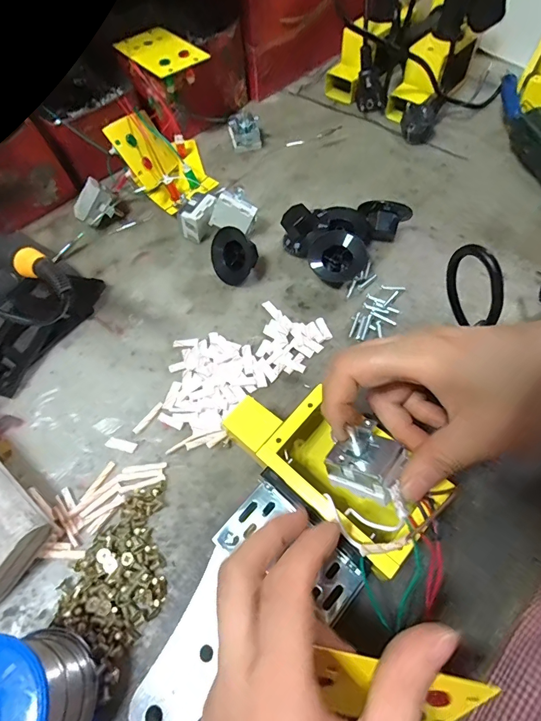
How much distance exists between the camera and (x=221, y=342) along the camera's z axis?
32.9 centimetres

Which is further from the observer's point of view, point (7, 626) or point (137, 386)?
point (137, 386)

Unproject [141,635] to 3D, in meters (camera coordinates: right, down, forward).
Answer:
(-0.074, 0.157, 0.234)

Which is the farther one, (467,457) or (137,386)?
(137,386)

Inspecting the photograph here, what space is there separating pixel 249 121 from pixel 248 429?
0.365 meters

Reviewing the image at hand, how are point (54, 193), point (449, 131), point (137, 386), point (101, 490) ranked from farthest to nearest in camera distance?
point (449, 131), point (54, 193), point (137, 386), point (101, 490)

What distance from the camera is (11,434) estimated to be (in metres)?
0.303

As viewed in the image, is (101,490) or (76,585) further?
(101,490)

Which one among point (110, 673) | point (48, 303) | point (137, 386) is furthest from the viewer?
point (48, 303)

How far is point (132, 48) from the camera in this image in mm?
419

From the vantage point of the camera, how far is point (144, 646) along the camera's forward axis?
0.232 metres

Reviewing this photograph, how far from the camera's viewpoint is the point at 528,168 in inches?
16.55

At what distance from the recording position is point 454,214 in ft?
1.315

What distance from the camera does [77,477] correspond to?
283 mm

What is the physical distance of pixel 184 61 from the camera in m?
0.403

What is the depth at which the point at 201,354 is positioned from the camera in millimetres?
323

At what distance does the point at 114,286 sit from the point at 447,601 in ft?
1.143

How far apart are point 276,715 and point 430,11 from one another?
68.9 cm

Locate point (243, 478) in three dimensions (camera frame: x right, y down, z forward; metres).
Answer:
(-0.018, 0.080, 0.278)

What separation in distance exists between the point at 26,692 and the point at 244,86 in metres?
0.583

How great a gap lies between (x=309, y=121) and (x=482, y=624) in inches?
20.26

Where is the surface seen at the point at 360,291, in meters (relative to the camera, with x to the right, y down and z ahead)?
(0.078, -0.060, 0.355)

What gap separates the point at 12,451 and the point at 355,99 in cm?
51.6
